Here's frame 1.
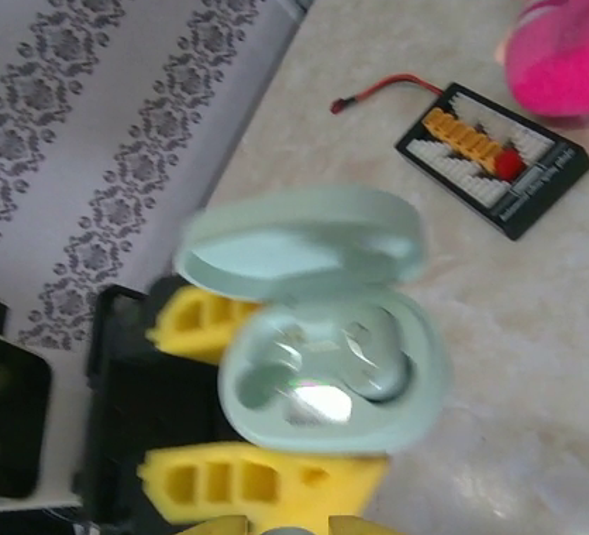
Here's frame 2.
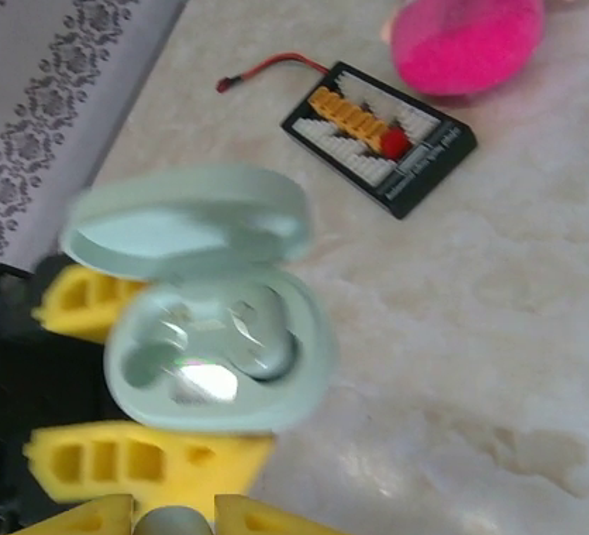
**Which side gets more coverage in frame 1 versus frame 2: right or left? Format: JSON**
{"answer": "left"}

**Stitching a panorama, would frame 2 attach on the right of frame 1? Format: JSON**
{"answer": "yes"}

